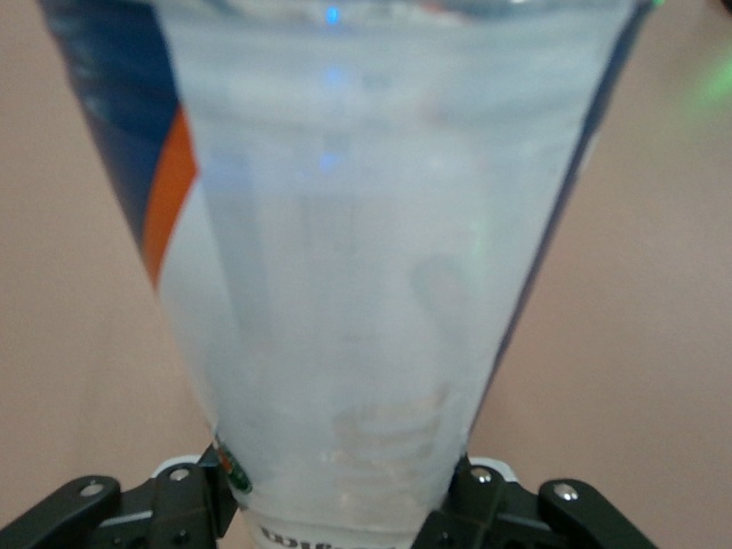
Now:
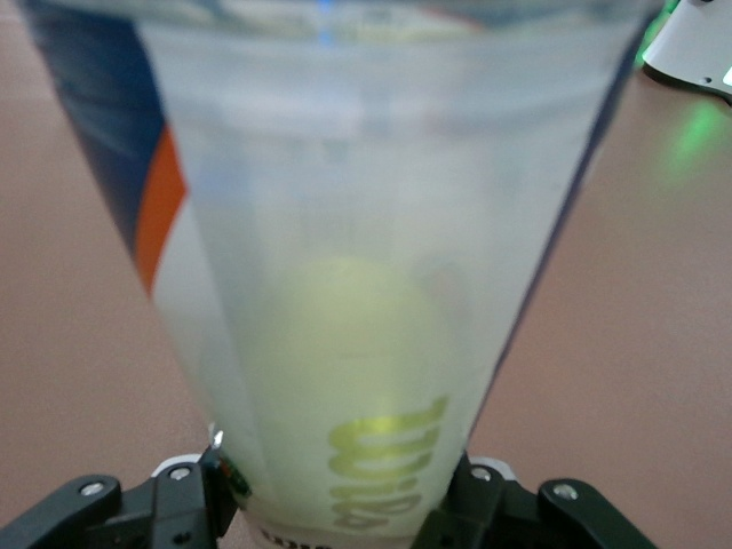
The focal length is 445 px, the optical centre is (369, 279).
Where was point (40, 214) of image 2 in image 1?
hidden
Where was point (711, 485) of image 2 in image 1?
[594, 367]
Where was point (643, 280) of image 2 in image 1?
[613, 216]
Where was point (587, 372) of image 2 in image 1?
[542, 278]
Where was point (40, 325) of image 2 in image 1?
hidden
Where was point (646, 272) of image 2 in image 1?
[619, 209]
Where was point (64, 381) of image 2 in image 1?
hidden
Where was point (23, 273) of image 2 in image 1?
hidden
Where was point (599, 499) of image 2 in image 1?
on the gripper
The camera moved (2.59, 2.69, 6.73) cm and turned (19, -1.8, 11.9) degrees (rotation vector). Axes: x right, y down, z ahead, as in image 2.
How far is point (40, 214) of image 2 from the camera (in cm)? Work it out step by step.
Same point in image 1: hidden, so can't triangulate
Depth by eye: about 31.6 cm
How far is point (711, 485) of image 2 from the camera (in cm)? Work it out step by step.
Same point in image 1: (594, 367)
Lens distortion: small
Without the rotation = (594, 367) rotated by (-19, 1.8, -11.9) degrees = (671, 480)
Disparity in x = 671 - 711 = -40 px
Pixels from centre = 671 - 369 = 302 px
Depth = (focal length * move right - pixels from centre * move ahead) / disparity = (445 * 2.59 - 302 * 6.73) / (-40) = (1152.55 - 2032.46) / (-40) = -879.91 / (-40) = 22.0 cm
